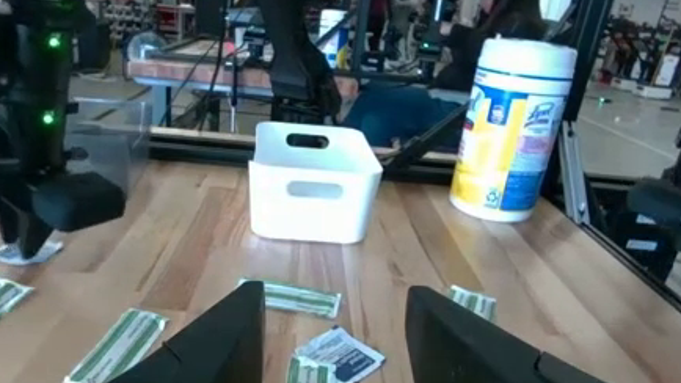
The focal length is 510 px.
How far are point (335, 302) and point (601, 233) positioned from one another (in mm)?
404

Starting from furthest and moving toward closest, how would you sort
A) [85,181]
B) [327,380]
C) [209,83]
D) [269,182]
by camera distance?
[209,83] → [269,182] → [85,181] → [327,380]

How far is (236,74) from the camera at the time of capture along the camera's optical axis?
1.650 metres

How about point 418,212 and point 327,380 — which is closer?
point 327,380

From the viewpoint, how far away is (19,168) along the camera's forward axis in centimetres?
37.1

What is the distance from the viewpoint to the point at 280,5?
0.614 metres

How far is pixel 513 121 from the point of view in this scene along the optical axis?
1.998 feet

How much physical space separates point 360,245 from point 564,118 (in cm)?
40.6

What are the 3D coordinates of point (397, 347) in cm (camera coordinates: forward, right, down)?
(38.6, 4.3, 11.9)

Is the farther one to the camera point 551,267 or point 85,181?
point 551,267

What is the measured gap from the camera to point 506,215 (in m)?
0.655

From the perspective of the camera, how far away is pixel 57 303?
380 mm

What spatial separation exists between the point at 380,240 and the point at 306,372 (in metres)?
0.243

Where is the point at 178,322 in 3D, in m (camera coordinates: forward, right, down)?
(0.380, -0.126, 0.102)

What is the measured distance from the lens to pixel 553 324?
44.6cm

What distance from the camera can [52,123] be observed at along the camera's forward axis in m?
0.376

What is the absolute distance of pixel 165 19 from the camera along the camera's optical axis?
4120mm

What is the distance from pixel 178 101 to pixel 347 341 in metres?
1.733

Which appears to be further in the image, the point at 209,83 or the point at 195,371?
the point at 209,83

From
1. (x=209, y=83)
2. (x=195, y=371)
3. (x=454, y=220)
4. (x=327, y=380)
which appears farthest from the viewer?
(x=209, y=83)

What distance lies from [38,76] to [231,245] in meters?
0.236

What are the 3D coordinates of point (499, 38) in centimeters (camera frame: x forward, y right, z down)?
(60.5, 17.9, -17.3)

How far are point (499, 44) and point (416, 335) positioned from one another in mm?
563
